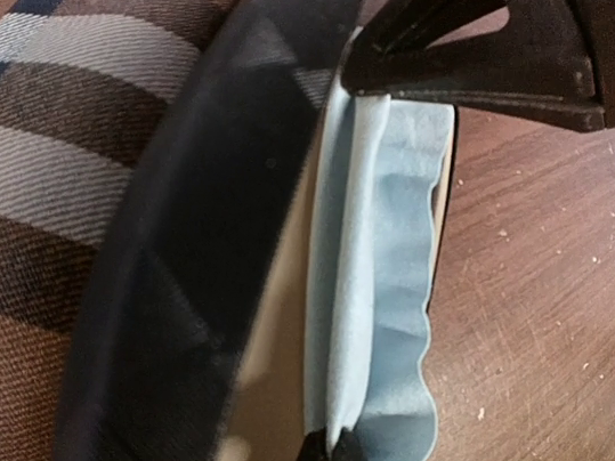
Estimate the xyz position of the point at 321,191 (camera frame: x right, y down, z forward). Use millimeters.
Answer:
(4, -12, 121)

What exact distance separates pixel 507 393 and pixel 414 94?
123mm

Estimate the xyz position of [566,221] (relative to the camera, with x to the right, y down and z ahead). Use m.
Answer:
(0.137, -0.006, 0.172)

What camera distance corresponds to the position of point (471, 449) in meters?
0.124

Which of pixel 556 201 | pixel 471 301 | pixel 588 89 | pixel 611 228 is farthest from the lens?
pixel 611 228

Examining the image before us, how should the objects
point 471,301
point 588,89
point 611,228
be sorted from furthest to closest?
point 611,228, point 471,301, point 588,89

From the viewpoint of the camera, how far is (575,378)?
154 mm

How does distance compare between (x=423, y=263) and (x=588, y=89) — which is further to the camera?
(x=423, y=263)

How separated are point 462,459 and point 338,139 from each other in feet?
0.420

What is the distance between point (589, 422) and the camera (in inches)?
6.06

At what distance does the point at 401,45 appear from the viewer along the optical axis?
0.360 feet

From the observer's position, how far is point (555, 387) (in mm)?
147

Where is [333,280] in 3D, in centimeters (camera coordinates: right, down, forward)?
(0.8, 1.5, 11.5)

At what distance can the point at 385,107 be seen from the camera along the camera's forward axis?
0.406 feet

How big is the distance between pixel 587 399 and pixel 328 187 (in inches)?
7.15

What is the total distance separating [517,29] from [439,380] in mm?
113

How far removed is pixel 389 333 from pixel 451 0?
4.26 inches

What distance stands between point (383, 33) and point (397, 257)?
7.2 cm

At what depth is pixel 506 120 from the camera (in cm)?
16.8

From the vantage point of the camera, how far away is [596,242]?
18.1 centimetres

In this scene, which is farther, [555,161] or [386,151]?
[555,161]

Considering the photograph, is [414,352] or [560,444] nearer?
[414,352]

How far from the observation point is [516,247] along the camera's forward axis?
0.152 meters
